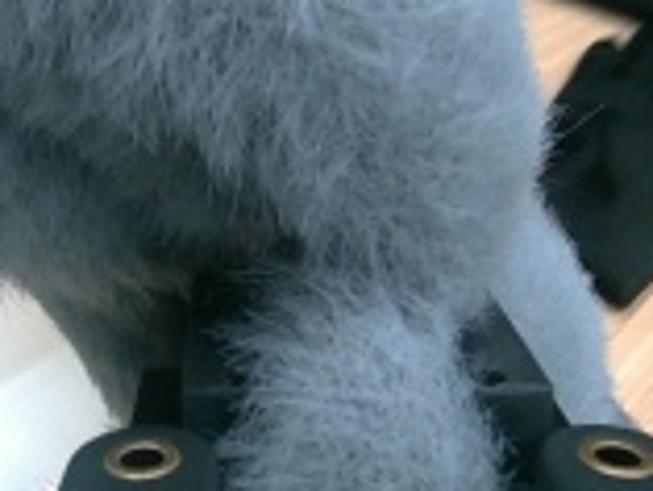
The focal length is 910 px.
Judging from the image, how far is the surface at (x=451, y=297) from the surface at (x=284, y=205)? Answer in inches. 0.8 in
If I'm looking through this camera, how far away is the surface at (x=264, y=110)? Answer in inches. 3.5 in
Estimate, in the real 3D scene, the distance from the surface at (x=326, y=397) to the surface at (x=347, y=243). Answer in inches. 0.6 in
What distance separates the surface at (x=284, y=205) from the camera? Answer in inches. 3.4 in
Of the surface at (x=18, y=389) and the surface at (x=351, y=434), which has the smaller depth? The surface at (x=351, y=434)
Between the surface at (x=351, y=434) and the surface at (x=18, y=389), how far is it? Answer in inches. 13.9 in
